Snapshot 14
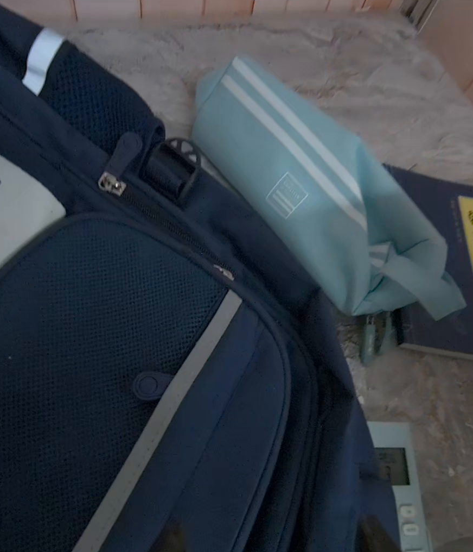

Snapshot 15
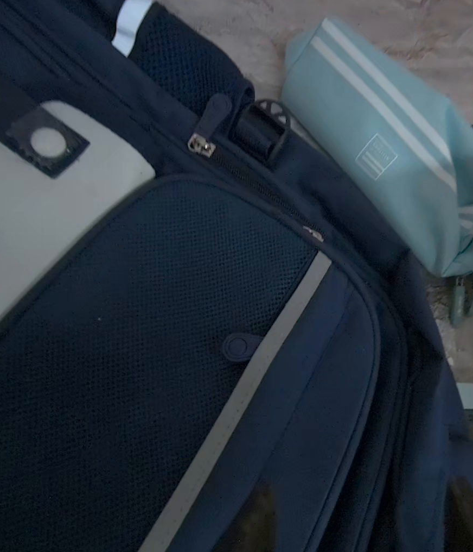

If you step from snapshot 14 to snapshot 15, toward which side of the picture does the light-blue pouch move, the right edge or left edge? right edge
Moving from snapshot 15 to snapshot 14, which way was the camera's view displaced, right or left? right
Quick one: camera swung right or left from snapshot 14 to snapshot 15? left
